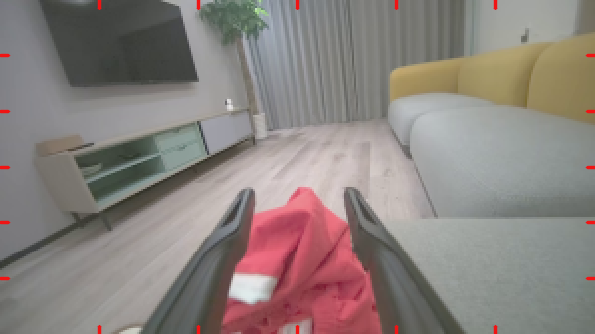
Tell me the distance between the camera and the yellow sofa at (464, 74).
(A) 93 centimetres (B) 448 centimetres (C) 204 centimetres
C
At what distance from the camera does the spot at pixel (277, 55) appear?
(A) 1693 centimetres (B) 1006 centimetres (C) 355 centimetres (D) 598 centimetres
C
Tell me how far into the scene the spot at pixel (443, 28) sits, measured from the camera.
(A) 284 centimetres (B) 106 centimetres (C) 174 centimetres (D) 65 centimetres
A
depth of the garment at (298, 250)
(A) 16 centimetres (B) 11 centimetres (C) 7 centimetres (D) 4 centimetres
A
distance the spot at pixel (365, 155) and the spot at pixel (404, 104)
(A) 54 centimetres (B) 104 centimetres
A
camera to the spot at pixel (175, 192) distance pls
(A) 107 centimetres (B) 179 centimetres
B
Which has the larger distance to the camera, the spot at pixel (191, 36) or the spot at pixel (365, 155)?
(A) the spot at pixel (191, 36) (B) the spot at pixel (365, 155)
A
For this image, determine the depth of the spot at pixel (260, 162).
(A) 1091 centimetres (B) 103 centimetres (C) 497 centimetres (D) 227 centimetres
D
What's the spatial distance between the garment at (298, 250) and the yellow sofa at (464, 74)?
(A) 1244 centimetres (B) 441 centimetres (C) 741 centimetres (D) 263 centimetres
D
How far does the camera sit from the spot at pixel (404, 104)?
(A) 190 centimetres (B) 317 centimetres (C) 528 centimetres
A
